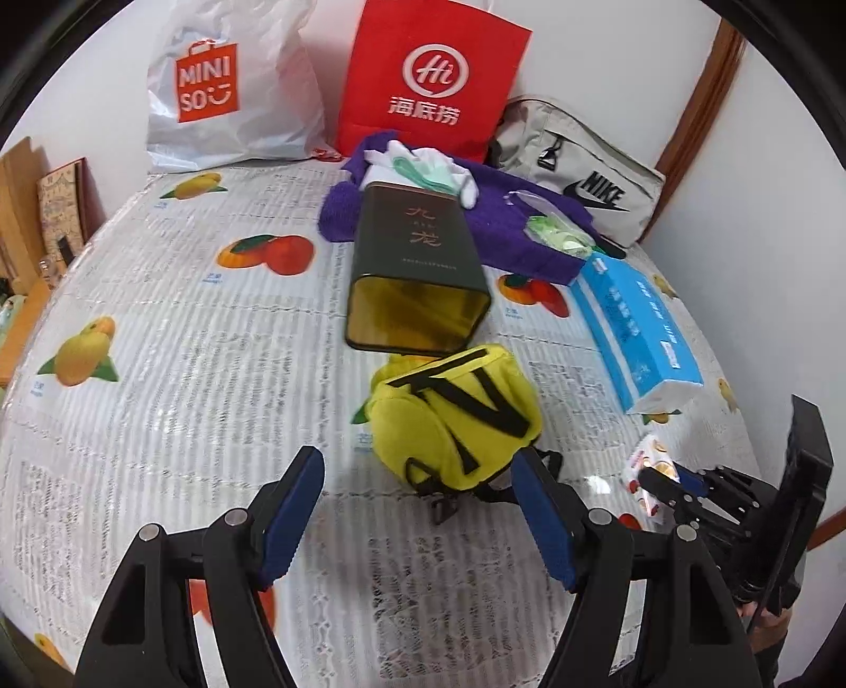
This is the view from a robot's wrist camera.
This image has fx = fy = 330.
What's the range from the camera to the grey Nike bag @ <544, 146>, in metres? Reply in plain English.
Seen from the camera, the grey Nike bag @ <544, 146> lies at a depth of 0.394 m.
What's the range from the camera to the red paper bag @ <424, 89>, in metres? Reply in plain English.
Seen from the camera, the red paper bag @ <424, 89> lies at a depth of 0.319 m.
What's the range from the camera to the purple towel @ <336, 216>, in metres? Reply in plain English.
Seen from the camera, the purple towel @ <336, 216> lies at a depth of 0.247 m.
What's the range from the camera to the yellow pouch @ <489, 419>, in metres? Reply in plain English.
Seen from the camera, the yellow pouch @ <489, 419> lies at a depth of 0.174 m.
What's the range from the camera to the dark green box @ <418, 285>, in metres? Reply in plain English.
Seen from the camera, the dark green box @ <418, 285> lies at a depth of 0.167 m.
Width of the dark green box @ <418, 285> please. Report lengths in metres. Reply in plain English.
The physical width of the dark green box @ <418, 285> comes out to 0.075 m.
